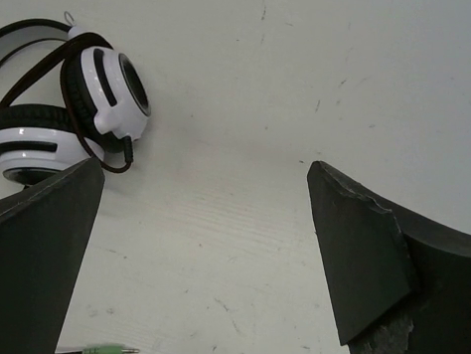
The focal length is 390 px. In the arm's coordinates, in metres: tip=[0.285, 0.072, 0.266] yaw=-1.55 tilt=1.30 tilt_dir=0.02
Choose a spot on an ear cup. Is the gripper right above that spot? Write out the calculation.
Ear cup: at (78, 91)
Going straight down, the gripper lands at: (207, 247)
Gap right in the image ~ -0.113 m
Gap up in the image ~ 0.113 m
Image right, in the arm's axes = (cos(yaw), sin(yaw)) = (cos(-1.55), sin(-1.55)) = (0.021, -1.000)
Image up, in the arm's axes = (-sin(yaw), cos(yaw)) = (1.000, 0.021)
Move = gap right * image right + gap up * image up = -0.113 * (0.021, -1.000) + 0.113 * (1.000, 0.021) = (0.111, 0.115) m
Goal = tip + move = (0.285, 0.072) + (0.111, 0.115) = (0.396, 0.187) m
Distance to move = sqrt(0.111**2 + 0.115**2) = 0.160 m
Lined up (within 0.02 m)? 0.160 >= 0.02, so no
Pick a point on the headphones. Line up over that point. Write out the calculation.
Headphones: at (32, 141)
Going straight down, the gripper lands at: (207, 247)
Gap right in the image ~ -0.143 m
Gap up in the image ~ 0.068 m
Image right, in the arm's axes = (cos(yaw), sin(yaw)) = (cos(-1.55), sin(-1.55)) = (0.021, -1.000)
Image up, in the arm's axes = (-sin(yaw), cos(yaw)) = (1.000, 0.021)
Move = gap right * image right + gap up * image up = -0.143 * (0.021, -1.000) + 0.068 * (1.000, 0.021) = (0.065, 0.144) m
Goal = tip + move = (0.285, 0.072) + (0.065, 0.144) = (0.350, 0.216) m
Distance to move = sqrt(0.065**2 + 0.144**2) = 0.158 m
Lined up before moving (within 0.02 m)? 0.158 >= 0.02, so no
